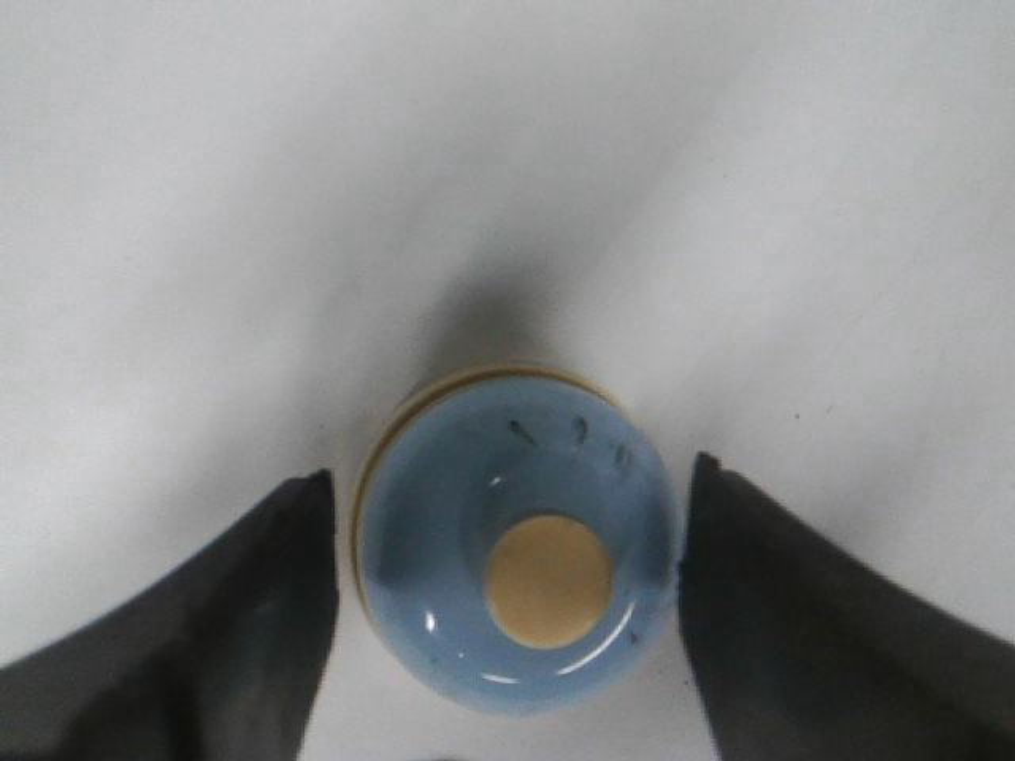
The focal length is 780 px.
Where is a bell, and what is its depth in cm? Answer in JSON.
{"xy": [514, 547], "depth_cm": 11.6}
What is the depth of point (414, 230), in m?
0.154
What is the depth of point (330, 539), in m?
0.119
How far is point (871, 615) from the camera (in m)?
0.075
